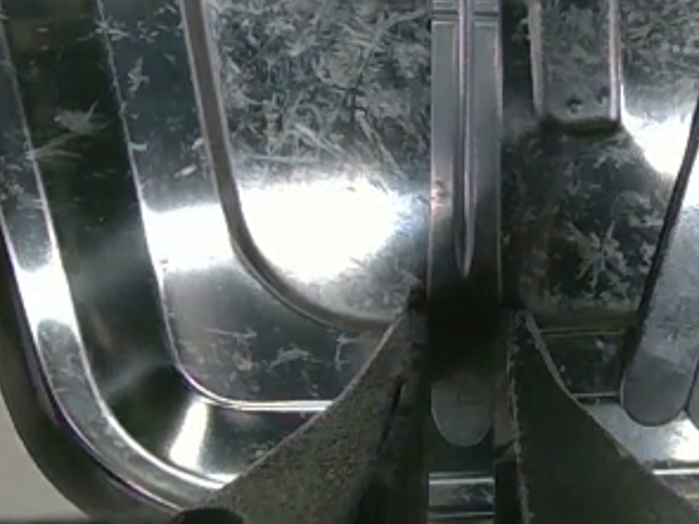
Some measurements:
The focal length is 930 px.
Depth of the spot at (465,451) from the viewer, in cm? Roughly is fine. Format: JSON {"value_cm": 16}
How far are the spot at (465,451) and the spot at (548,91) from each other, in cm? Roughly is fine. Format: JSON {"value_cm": 6}
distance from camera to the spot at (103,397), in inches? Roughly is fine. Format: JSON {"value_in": 7}
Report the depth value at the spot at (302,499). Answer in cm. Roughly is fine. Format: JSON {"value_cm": 8}
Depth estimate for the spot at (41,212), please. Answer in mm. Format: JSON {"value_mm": 154}
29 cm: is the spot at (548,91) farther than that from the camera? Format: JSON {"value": false}
